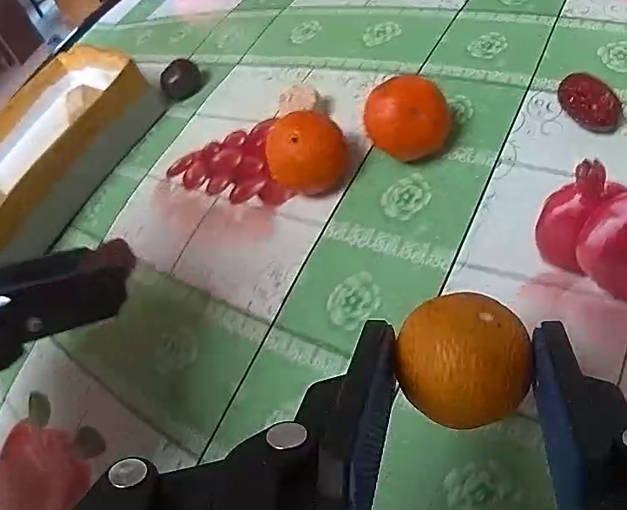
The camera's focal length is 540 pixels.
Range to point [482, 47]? Its depth is about 24.5 centimeters.
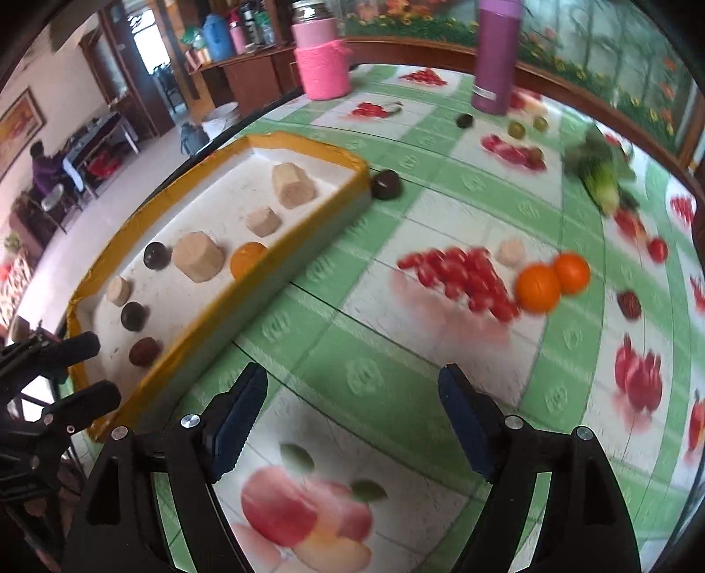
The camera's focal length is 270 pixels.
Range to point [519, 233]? Its depth is about 19.3 centimeters.
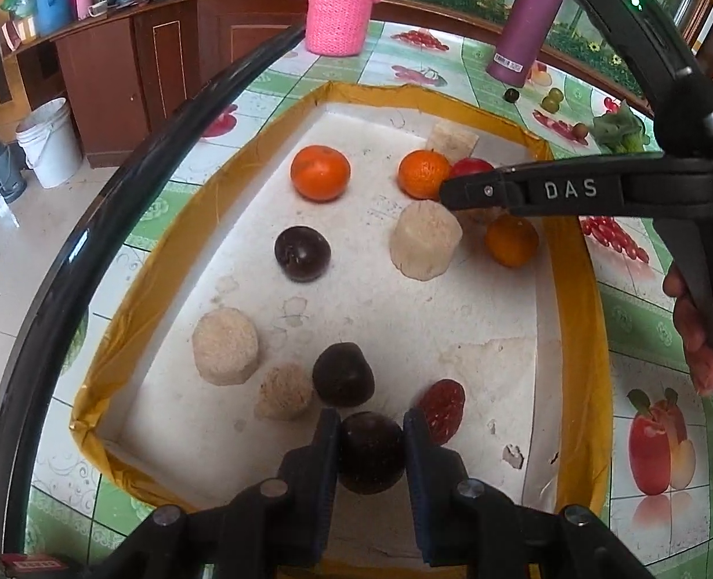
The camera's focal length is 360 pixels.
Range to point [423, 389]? Its depth is about 15.3 centimeters.
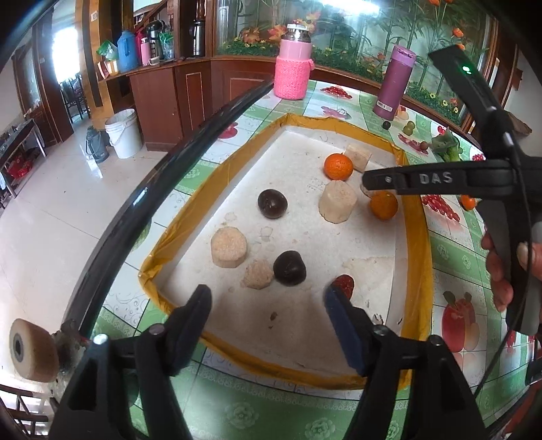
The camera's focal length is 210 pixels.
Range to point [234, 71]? Its depth is about 100.6 centimeters.
